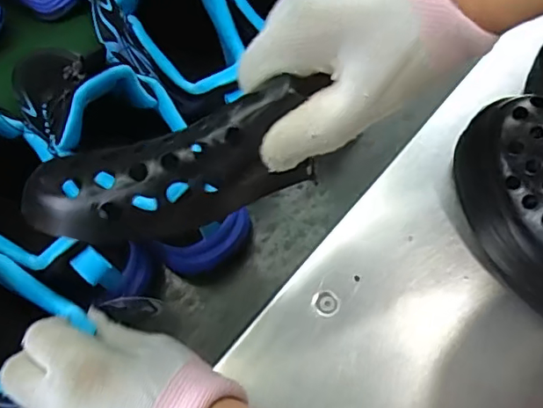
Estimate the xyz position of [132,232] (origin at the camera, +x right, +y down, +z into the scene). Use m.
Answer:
(-0.065, 0.013, 0.252)

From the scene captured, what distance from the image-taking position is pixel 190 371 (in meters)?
0.274

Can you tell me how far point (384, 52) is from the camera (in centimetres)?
21.7

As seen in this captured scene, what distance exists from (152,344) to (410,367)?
18.7cm

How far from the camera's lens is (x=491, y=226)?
39.2 centimetres

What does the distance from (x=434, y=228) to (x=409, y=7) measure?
0.755 feet

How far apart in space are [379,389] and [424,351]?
0.139 feet

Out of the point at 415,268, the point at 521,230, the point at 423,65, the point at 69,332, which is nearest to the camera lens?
the point at 423,65

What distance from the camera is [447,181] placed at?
1.407 ft

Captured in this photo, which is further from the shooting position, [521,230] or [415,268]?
[415,268]

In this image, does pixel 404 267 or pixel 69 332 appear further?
pixel 404 267

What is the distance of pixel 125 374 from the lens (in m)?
0.260

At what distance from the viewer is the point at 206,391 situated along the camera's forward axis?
266 mm

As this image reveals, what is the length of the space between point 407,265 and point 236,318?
0.444 feet

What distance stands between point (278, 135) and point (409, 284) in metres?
0.211

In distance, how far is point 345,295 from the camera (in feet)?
1.298

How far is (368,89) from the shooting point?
0.731 ft

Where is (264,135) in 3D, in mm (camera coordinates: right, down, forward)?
(-3, -30, 237)

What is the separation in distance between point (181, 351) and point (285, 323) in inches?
4.65

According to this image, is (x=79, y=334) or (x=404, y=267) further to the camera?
(x=404, y=267)

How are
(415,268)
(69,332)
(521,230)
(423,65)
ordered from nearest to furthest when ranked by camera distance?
(423,65), (69,332), (521,230), (415,268)

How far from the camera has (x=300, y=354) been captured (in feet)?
1.252

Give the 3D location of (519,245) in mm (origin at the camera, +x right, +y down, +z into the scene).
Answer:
(168, 28, 365)
